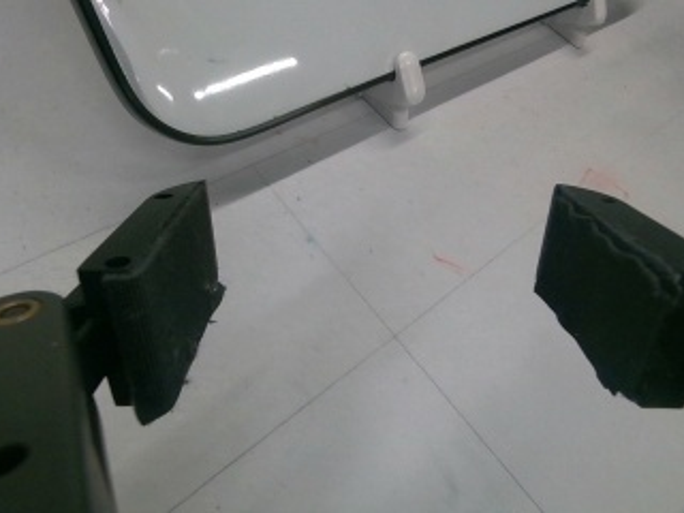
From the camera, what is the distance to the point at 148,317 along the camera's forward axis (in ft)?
0.247

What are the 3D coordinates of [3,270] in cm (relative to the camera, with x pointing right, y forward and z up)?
(-11.1, 15.3, -0.5)

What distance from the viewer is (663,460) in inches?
6.52

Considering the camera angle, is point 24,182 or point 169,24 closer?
point 169,24

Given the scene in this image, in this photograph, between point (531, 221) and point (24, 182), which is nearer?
point (24, 182)

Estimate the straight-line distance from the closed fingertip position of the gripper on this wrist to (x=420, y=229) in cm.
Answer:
9.5

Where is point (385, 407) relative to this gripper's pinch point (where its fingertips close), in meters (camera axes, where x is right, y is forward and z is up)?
(0.008, 0.048, -0.055)

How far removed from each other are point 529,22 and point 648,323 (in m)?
0.235

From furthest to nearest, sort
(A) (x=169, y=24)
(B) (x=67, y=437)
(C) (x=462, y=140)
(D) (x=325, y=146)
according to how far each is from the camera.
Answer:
(C) (x=462, y=140) > (D) (x=325, y=146) > (A) (x=169, y=24) > (B) (x=67, y=437)

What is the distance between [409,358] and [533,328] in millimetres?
56

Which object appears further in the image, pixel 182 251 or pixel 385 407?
pixel 385 407

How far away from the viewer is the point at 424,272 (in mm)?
187

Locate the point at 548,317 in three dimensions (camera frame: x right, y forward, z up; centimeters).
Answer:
(8.4, 18.7, -2.5)

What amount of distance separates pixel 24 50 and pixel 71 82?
0.028 m

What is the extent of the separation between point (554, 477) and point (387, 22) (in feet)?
0.615

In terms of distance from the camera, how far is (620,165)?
0.252 m

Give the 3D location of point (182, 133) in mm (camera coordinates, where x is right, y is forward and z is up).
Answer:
(-54, 158, 42)

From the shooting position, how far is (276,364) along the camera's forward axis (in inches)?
6.12

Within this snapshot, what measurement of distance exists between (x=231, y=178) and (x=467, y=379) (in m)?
0.121

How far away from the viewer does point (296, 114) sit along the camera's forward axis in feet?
0.598

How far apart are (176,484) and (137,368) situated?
0.236ft

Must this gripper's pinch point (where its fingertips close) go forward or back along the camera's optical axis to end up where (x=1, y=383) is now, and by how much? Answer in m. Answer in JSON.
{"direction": "back", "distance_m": 0.049}

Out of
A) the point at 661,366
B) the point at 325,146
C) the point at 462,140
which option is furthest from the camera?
the point at 462,140

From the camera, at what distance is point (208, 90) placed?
0.523ft

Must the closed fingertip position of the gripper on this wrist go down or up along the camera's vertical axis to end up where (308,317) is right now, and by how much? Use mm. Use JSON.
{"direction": "down", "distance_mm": 26}

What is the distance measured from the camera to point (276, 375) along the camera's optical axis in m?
0.154

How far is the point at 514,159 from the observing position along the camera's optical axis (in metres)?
0.235
